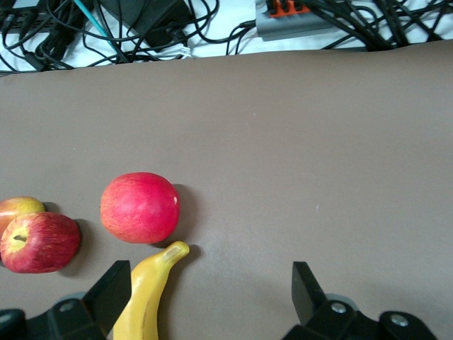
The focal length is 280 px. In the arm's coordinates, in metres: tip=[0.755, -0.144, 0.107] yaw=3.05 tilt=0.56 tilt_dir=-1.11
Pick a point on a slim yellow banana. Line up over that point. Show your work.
Slim yellow banana: at (136, 324)
Going straight down, the gripper lands at: (254, 278)
Error right in the picture ≈ -0.105 m
Error up in the picture ≈ -0.037 m
Picture right, in the arm's axes = (cos(yaw), sin(yaw)) = (cos(3.05), sin(3.05)) = (-0.996, 0.091)
Picture up, in the arm's axes = (-sin(yaw), cos(yaw)) = (-0.091, -0.996)
Move = error right × picture right + error up × picture up = -0.105 × (-0.996, 0.091) + (-0.037) × (-0.091, -0.996) = (0.108, 0.027) m
New position = tip + move = (0.755, -0.144) + (0.108, 0.027) = (0.863, -0.117) m
Length of the move = √(0.108² + 0.027²) = 0.111 m
Lined up before moving (within 0.02 m)? 0.111 ≥ 0.02, so no
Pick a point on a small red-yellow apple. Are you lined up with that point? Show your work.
Small red-yellow apple: at (39, 242)
Going straight down, the gripper lands at: (254, 278)
Error right in the picture ≈ -0.214 m
Error up in the picture ≈ 0.039 m
Picture right, in the arm's axes = (cos(yaw), sin(yaw)) = (cos(3.05), sin(3.05)) = (-0.996, 0.091)
Picture up, in the arm's axes = (-sin(yaw), cos(yaw)) = (-0.091, -0.996)
Move = error right × picture right + error up × picture up = -0.214 × (-0.996, 0.091) + 0.039 × (-0.091, -0.996) = (0.210, -0.058) m
New position = tip + move = (0.755, -0.144) + (0.210, -0.058) = (0.965, -0.202) m
Length of the move = √(0.210² + (-0.058)²) = 0.218 m
Lined up (within 0.02 m)? 0.218 ≥ 0.02, so no
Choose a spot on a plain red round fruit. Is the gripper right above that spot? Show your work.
Plain red round fruit: at (139, 201)
Going straight down, the gripper lands at: (254, 278)
Error right in the picture ≈ -0.089 m
Error up in the picture ≈ 0.068 m
Picture right, in the arm's axes = (cos(yaw), sin(yaw)) = (cos(3.05), sin(3.05)) = (-0.996, 0.091)
Picture up, in the arm's axes = (-sin(yaw), cos(yaw)) = (-0.091, -0.996)
Move = error right × picture right + error up × picture up = -0.089 × (-0.996, 0.091) + 0.068 × (-0.091, -0.996) = (0.082, -0.076) m
New position = tip + move = (0.755, -0.144) + (0.082, -0.076) = (0.837, -0.220) m
Length of the move = √(0.082² + (-0.076)²) = 0.112 m
Lined up (within 0.02 m)? 0.112 ≥ 0.02, so no
